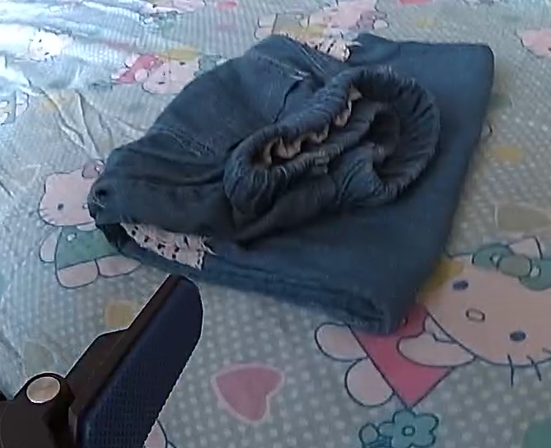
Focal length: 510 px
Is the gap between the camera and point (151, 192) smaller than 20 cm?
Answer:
no
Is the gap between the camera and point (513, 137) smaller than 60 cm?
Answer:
yes
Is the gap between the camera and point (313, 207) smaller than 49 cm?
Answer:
yes
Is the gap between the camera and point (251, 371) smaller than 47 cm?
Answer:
yes
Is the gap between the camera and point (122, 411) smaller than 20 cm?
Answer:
yes
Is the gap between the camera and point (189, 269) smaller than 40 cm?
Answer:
yes
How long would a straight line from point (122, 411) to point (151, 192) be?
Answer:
Somewhere around 16.9 cm.
